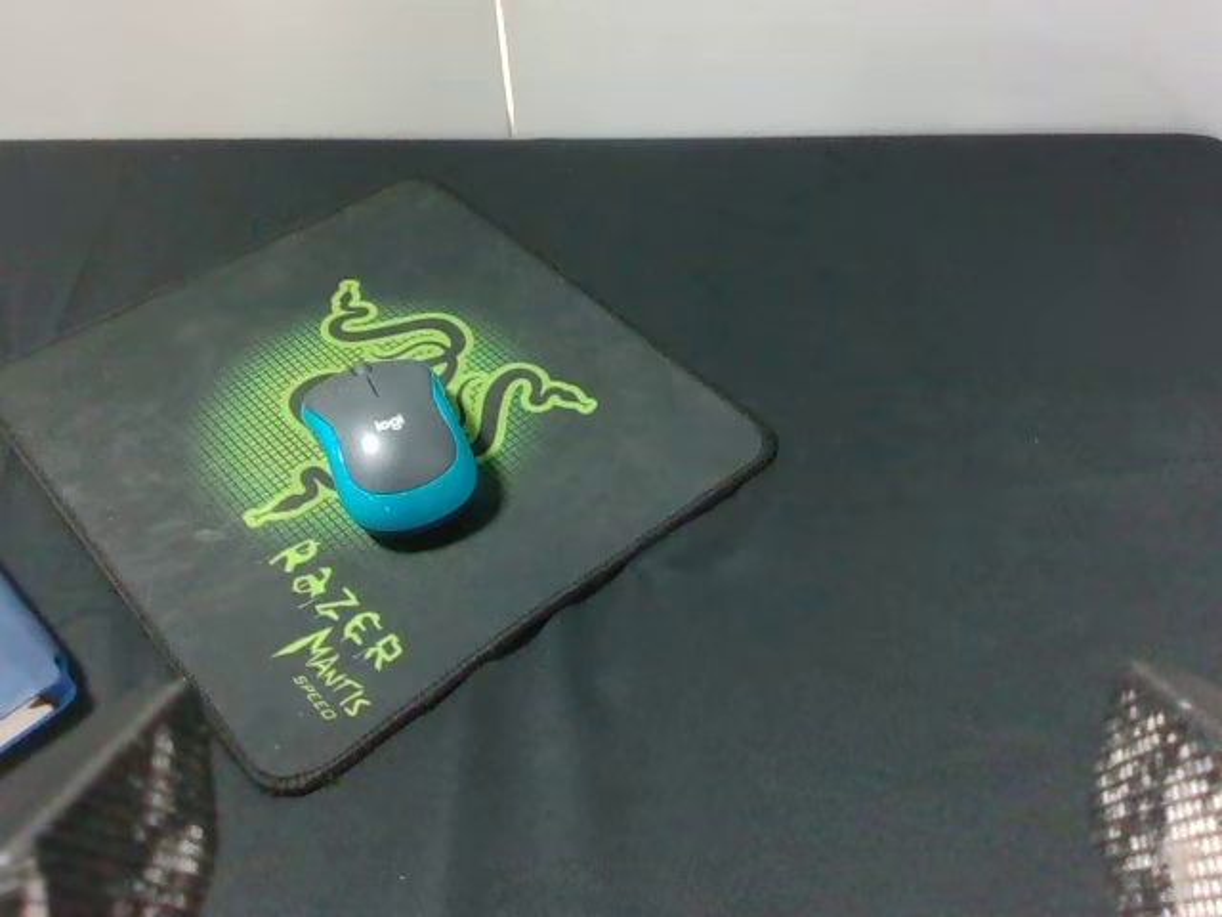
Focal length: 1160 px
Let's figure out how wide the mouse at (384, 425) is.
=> About 2.1 inches
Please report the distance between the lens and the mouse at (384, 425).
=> About 17.8 inches
